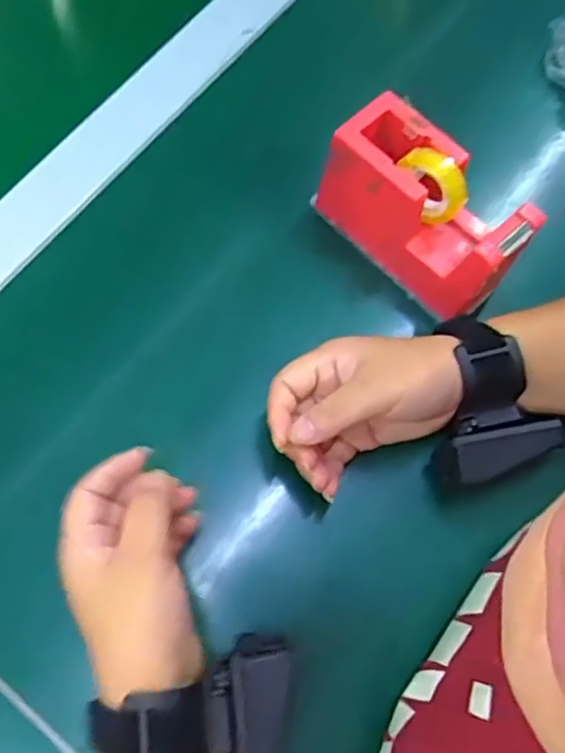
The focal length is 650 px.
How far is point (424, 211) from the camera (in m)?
0.384
